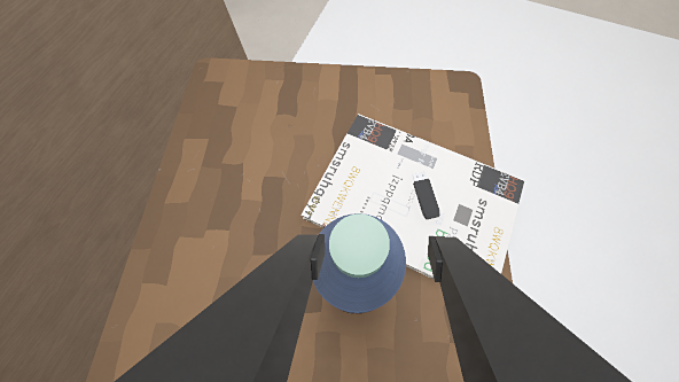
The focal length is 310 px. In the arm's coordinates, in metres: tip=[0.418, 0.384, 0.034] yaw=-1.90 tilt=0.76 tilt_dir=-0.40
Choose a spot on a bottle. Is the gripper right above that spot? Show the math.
Bottle: at (360, 257)
Spot straight below the gripper: (373, 253)
Gap right in the image ≈ -0.007 m
Gap up in the image ≈ -0.002 m
Image right, in the arm's axes = (cos(yaw), sin(yaw)) = (cos(-1.90), sin(-1.90)) = (-0.323, -0.946)
Image up, in the arm's axes = (-sin(yaw), cos(yaw)) = (0.946, -0.323)
Move = gap right × image right + gap up × image up = -0.007 × (-0.323, -0.946) + (-0.002) × (0.946, -0.323) = (0.000, 0.007) m
New position = tip + move = (0.418, 0.384) + (0.000, 0.007) = (0.418, 0.391) m
Length of the move = √(0.000² + 0.007²) = 0.007 m
Lined up (within 0.02 m)? 0.007 < 0.02, so yes
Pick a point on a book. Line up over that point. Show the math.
Book: at (390, 193)
Spot straight below the gripper: (373, 253)
Gap right in the image ≈ 0.026 m
Gap up in the image ≈ 0.091 m
Image right, in the arm's axes = (cos(yaw), sin(yaw)) = (cos(-1.90), sin(-1.90)) = (-0.323, -0.946)
Image up, in the arm's axes = (-sin(yaw), cos(yaw)) = (0.946, -0.323)
Move = gap right × image right + gap up × image up = 0.026 × (-0.323, -0.946) + 0.091 × (0.946, -0.323) = (0.078, -0.054) m
New position = tip + move = (0.418, 0.384) + (0.078, -0.054) = (0.496, 0.330) m
Length of the move = √(0.078² + (-0.054)²) = 0.095 m
Lined up already (within 0.02 m)? 0.095 ≥ 0.02, so no
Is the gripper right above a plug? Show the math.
Plug: at (426, 196)
Spot straight below the gripper: (373, 253)
Gap right in the image ≈ 0.062 m
Gap up in the image ≈ 0.086 m
Image right, in the arm's axes = (cos(yaw), sin(yaw)) = (cos(-1.90), sin(-1.90)) = (-0.323, -0.946)
Image up, in the arm's axes = (-sin(yaw), cos(yaw)) = (0.946, -0.323)
Move = gap right × image right + gap up × image up = 0.062 × (-0.323, -0.946) + 0.086 × (0.946, -0.323) = (0.061, -0.086) m
New position = tip + move = (0.418, 0.384) + (0.061, -0.086) = (0.479, 0.298) m
Length of the move = √(0.061² + (-0.086)²) = 0.105 m
Lined up (within 0.02 m)? 0.105 ≥ 0.02, so no
